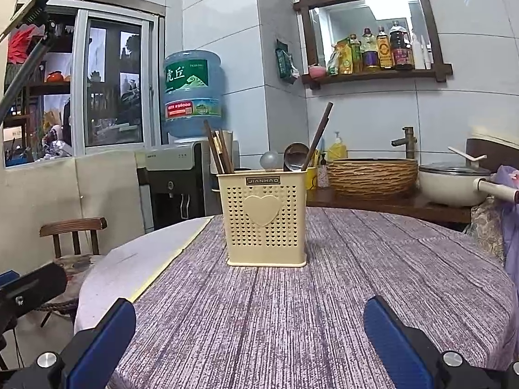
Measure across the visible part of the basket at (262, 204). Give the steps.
Physical span ≈ 12.9 cm
Edge pixels: (223, 219), (304, 219)
Span in the image = 304 - 223 = 81 px
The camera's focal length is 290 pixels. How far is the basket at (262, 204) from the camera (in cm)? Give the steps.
Depth = focal length · physical span / span in the image = 290 · 12.9 / 81 = 46.2 cm
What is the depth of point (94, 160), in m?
1.034
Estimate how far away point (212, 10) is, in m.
1.153
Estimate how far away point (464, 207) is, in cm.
72.9
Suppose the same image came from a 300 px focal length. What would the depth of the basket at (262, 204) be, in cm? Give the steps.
Depth = focal length · physical span / span in the image = 300 · 12.9 / 81 = 47.8 cm
